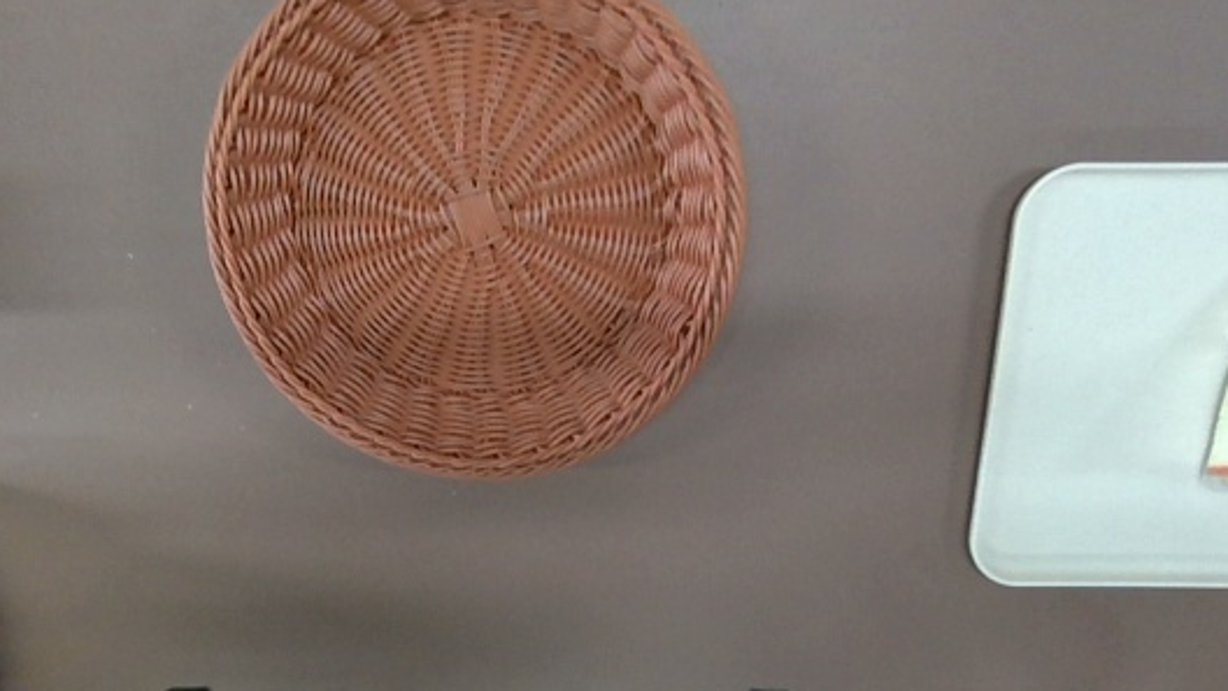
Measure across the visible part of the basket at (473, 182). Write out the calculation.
True size ≈ 28.9 cm
Edge pixels: (205, 201), (743, 201)
Size in pixels = 743 - 205 = 538 px
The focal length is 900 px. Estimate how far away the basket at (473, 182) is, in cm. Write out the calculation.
Distance from the camera = focal length × true size / size in pixels = 900 × 28.9 / 538 = 48.3 cm
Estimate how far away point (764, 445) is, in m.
0.574
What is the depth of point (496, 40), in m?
0.496
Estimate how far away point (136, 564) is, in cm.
61.5
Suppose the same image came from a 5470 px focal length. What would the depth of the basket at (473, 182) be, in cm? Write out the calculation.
Distance from the camera = focal length × true size / size in pixels = 5470 × 28.9 / 538 = 293.8 cm
